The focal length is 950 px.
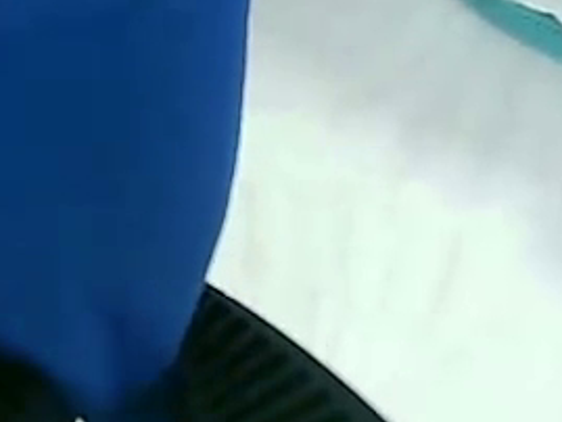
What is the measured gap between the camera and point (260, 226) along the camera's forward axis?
0.198 metres

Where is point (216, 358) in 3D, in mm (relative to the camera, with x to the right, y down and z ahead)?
(-8, 18, 117)

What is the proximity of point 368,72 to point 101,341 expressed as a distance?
0.328 ft

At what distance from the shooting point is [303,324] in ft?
0.674

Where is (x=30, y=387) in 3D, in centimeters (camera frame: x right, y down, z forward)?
(-2.9, 2.1, 11.1)

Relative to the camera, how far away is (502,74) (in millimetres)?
203

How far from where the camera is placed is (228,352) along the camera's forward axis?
11.8cm

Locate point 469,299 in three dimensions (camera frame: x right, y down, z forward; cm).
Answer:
(3.9, 1.9, 21.3)

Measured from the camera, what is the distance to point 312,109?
0.195 metres

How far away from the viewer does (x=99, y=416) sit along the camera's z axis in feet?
0.388

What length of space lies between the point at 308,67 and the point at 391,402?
75 millimetres

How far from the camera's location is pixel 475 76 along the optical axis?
0.663ft

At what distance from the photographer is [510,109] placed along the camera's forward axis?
8.09 inches

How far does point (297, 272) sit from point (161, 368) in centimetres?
8.6

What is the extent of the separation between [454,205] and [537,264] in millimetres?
23

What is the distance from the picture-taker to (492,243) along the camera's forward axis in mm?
211
